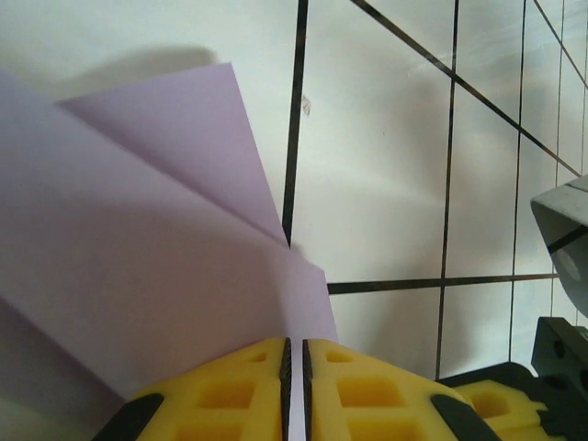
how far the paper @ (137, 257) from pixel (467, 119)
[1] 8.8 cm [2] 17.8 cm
[2]
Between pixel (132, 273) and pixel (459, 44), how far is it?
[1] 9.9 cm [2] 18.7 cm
[2]
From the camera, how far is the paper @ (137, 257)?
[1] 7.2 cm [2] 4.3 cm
[1]
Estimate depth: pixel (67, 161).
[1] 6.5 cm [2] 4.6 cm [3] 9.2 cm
[1]
